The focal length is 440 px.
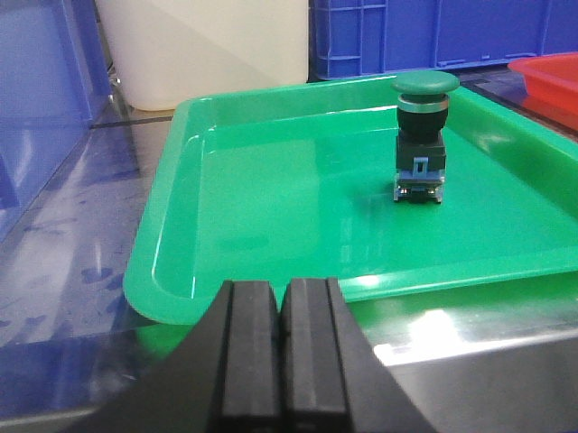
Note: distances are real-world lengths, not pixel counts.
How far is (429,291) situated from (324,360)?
13.5 centimetres

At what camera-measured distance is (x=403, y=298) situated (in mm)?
198

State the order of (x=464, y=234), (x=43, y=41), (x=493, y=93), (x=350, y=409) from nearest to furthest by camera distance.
(x=350, y=409) < (x=464, y=234) < (x=43, y=41) < (x=493, y=93)

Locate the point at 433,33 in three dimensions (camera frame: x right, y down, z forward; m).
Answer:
(0.186, -0.199, 0.543)

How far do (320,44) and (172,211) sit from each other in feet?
1.24

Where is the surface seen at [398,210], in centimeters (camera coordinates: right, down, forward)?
(7.5, 0.8, 28.3)

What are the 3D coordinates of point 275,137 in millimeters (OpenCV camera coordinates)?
(-5, -57, 415)

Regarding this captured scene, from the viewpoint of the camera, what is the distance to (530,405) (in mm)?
166

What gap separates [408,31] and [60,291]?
1.558ft

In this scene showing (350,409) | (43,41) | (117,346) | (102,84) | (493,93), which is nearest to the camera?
(350,409)

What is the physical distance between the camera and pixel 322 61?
55.4 cm

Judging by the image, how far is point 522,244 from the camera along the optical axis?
0.795 feet

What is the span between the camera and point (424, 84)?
25.1 centimetres

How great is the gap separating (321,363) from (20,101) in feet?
1.09

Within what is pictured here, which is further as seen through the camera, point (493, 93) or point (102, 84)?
point (102, 84)

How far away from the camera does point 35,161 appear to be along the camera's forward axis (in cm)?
34.3

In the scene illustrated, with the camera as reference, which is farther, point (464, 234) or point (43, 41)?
point (43, 41)

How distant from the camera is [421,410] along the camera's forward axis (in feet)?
0.55

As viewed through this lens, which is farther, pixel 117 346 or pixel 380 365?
pixel 117 346

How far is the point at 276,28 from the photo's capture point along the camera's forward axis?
1.610 ft

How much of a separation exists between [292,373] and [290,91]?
1.306 feet

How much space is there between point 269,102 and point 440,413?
341 millimetres

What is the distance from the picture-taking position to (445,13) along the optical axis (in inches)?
21.07
